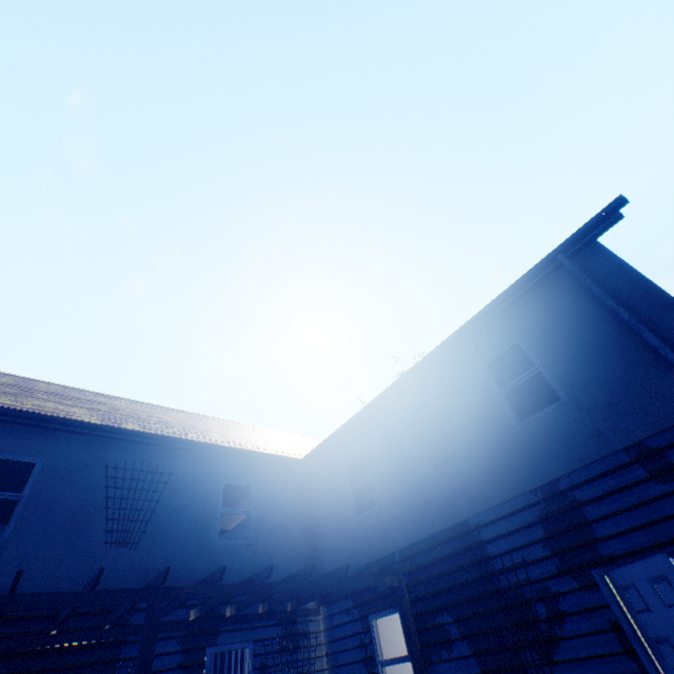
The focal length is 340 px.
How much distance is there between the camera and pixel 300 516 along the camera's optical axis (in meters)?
10.2

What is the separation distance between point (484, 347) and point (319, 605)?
7725 mm

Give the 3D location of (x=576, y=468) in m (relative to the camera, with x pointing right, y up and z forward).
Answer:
(3.84, -2.10, 5.39)

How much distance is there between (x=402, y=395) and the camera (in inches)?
352

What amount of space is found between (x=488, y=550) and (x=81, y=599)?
20.3 feet

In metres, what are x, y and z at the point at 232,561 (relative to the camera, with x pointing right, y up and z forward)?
(-2.58, -5.54, 8.30)

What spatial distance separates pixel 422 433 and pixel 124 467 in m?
7.27

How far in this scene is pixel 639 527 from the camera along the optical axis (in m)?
4.61

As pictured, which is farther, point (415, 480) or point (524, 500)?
point (415, 480)

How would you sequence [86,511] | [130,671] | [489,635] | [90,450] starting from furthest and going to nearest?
[90,450]
[86,511]
[130,671]
[489,635]

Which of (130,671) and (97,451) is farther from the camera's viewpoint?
(97,451)

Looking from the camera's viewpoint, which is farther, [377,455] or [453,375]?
[377,455]

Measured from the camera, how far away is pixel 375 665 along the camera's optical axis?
23.1 feet

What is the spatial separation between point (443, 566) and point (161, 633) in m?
5.78

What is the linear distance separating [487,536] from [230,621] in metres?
5.92

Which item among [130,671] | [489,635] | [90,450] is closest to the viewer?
[489,635]

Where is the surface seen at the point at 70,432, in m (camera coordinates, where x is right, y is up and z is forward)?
(-6.31, -2.25, 7.96)

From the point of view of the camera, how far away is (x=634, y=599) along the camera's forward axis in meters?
4.34

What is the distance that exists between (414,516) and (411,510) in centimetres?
15

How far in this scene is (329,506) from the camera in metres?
9.84

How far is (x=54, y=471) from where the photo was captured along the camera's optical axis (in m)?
7.35

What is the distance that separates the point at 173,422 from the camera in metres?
11.4

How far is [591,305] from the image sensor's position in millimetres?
6008
